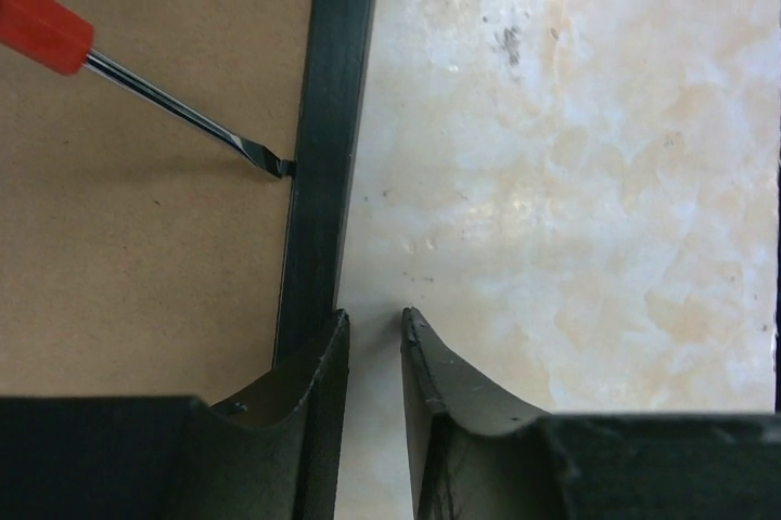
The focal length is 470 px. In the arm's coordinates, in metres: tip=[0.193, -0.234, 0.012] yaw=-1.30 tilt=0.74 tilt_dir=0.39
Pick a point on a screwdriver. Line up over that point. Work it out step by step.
Screwdriver: pixel (31, 26)
Spot straight below the gripper: (374, 318)
Offset right in the image ≈ -0.055 m
Offset up in the image ≈ 0.069 m
Image right, in the arm's axes = (cos(yaw), sin(yaw)) = (cos(-1.30), sin(-1.30)) = (0.267, -0.964)
Image up, in the arm's axes = (-sin(yaw), cos(yaw)) = (0.964, 0.267)
Move = offset right * image right + offset up * image up = -0.055 * (0.267, -0.964) + 0.069 * (0.964, 0.267) = (0.052, 0.071) m
Goal = tip + move = (0.193, -0.234) + (0.052, 0.071) = (0.245, -0.163) m
Distance to move = sqrt(0.052^2 + 0.071^2) = 0.088 m
Already lined up (within 0.02 m)? 0.088 >= 0.02, so no
